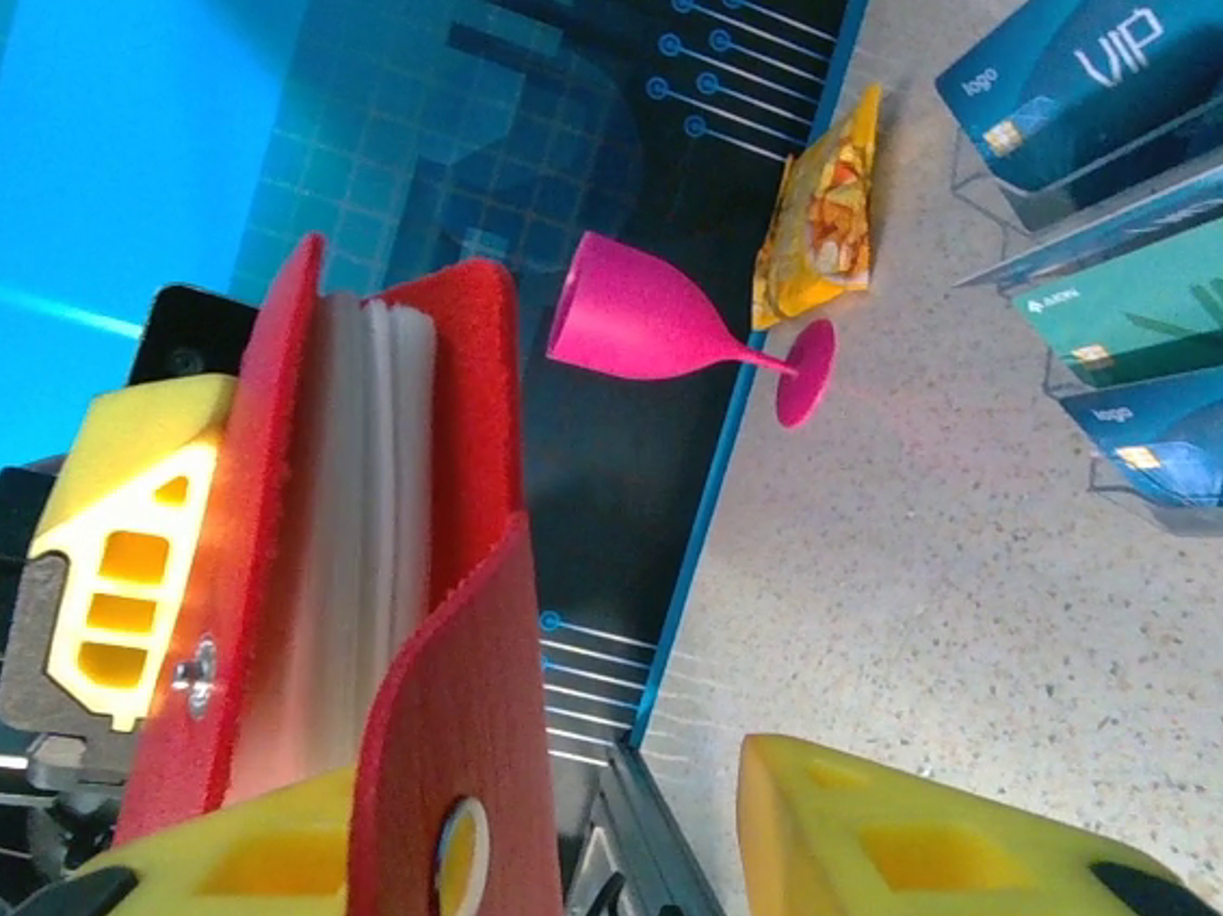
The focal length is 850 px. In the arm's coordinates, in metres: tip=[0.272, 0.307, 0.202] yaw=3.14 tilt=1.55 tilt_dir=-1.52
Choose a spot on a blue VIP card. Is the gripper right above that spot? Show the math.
Blue VIP card: pixel (1115, 76)
Where the gripper would land: (604, 778)
Error right in the image ~ 0.096 m
Error up in the image ~ 0.160 m
Image right, in the arm's axes = (cos(yaw), sin(yaw)) = (cos(3.14), sin(3.14)) = (-1.000, 0.002)
Image up, in the arm's axes = (-sin(yaw), cos(yaw)) = (-0.002, -1.000)
Move = error right * image right + error up * image up = 0.096 * (-1.000, 0.002) + 0.160 * (-0.002, -1.000) = (-0.096, -0.160) m
New position = tip + move = (0.272, 0.307) + (-0.096, -0.160) = (0.176, 0.147) m
Length of the move = sqrt((-0.096)**2 + (-0.160)**2) = 0.187 m
Lined up (within 0.02 m)? 0.187 >= 0.02, so no
